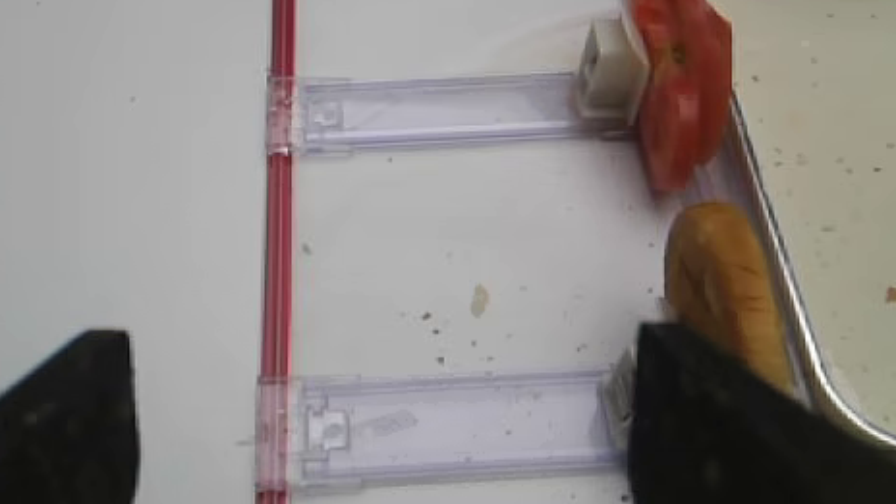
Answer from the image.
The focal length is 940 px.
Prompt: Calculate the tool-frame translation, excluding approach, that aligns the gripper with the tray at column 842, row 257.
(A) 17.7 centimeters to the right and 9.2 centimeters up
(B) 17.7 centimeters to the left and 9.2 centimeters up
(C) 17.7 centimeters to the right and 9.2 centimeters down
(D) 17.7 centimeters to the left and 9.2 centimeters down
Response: (C) 17.7 centimeters to the right and 9.2 centimeters down

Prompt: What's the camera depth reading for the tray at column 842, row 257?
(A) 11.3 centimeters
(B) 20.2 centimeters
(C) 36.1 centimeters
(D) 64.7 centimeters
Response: (C) 36.1 centimeters

